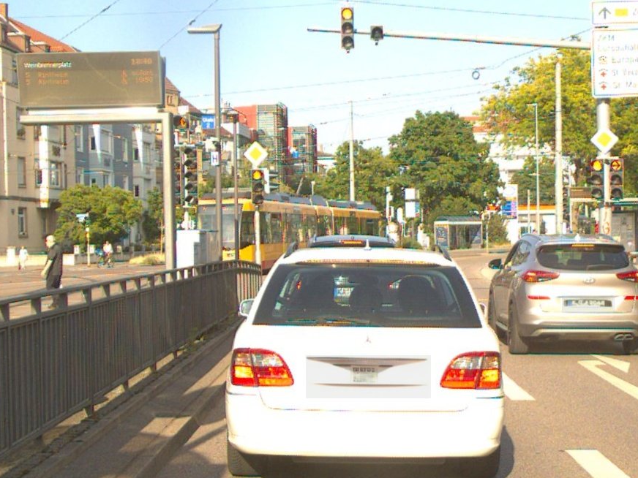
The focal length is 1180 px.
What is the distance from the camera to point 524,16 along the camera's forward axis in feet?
80.0

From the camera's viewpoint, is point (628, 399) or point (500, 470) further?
point (628, 399)

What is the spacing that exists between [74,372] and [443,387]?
292cm

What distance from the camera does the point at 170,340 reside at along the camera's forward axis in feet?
41.8

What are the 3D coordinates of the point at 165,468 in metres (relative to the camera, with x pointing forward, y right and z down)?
(8.04, -1.03, 1.47)

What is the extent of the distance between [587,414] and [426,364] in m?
4.25

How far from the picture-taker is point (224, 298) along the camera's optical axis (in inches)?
715

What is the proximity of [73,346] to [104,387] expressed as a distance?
1050mm

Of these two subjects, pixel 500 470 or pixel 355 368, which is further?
pixel 500 470

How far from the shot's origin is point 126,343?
10.4 metres

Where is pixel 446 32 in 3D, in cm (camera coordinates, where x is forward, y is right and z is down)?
(2439, 265, -408)

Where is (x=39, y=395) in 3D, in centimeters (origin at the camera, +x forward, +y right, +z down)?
(751, -174, 94)

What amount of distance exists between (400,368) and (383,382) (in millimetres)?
168

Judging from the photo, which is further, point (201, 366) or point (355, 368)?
point (201, 366)

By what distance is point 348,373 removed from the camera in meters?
6.92

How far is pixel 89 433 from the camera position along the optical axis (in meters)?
8.27

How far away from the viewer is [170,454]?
27.4 feet

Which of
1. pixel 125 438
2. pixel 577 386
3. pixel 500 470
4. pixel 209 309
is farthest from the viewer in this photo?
pixel 209 309

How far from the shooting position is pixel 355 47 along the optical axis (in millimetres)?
24362

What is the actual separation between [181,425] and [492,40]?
16.9 meters

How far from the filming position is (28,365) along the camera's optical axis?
721 cm

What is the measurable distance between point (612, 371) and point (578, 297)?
1.91 metres

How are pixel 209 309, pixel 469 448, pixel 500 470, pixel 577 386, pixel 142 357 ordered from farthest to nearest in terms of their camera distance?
pixel 209 309
pixel 577 386
pixel 142 357
pixel 500 470
pixel 469 448
